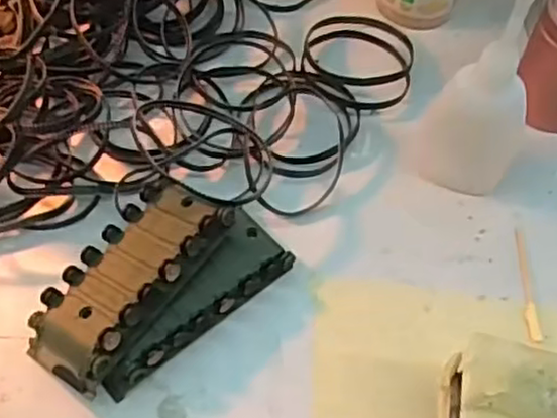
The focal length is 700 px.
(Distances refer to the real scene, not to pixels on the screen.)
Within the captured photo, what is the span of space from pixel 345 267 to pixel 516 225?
0.288 ft

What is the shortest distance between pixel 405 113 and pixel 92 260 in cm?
18.2

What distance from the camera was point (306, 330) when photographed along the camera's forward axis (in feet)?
1.005

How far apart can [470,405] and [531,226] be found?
118mm

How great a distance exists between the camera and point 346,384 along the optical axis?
29.1 cm

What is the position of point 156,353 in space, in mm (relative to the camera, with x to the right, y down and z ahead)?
(-50, 59, 284)

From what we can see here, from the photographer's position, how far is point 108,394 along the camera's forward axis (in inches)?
11.35

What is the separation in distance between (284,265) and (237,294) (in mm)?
27

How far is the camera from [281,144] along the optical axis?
36.2 centimetres

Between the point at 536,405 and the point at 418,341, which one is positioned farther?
the point at 418,341

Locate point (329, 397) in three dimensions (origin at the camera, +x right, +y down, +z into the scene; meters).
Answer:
(0.021, 0.078, 0.288)

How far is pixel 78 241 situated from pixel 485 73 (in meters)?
0.201

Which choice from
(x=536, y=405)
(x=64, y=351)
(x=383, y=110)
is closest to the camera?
(x=536, y=405)

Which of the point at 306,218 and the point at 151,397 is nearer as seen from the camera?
the point at 151,397

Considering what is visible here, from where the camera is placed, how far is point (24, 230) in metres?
0.329

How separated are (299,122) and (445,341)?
0.138 metres

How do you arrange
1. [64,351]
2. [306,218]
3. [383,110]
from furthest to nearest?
1. [383,110]
2. [306,218]
3. [64,351]

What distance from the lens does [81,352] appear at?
0.911ft

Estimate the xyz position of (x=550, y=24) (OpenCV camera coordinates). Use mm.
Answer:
(128, -87, 331)

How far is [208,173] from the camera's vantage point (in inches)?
13.88

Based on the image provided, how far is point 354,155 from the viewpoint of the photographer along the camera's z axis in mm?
358

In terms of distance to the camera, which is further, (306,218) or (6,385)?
(306,218)

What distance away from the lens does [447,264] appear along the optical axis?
12.79 inches
